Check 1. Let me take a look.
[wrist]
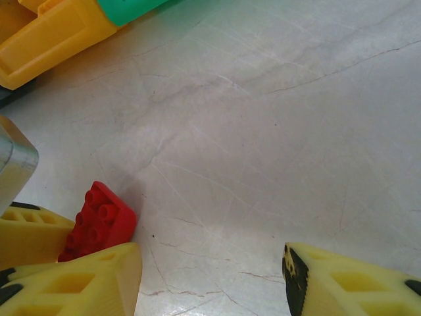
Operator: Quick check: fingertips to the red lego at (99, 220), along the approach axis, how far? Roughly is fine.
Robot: 56 mm
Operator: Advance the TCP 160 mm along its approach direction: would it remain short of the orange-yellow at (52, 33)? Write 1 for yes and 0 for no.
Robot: 0
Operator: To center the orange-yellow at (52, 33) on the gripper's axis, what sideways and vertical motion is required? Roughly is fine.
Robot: left: 106 mm and up: 72 mm
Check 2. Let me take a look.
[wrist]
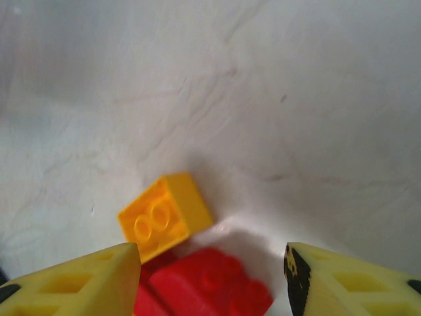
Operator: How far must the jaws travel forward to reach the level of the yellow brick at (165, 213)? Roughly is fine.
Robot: 37 mm
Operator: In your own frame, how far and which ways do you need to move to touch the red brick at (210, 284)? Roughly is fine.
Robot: left: 0 mm, down: 24 mm and forward: 7 mm
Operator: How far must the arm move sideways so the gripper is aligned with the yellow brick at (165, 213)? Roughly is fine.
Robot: left: 23 mm
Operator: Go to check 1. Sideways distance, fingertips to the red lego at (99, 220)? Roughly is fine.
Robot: left: 68 mm
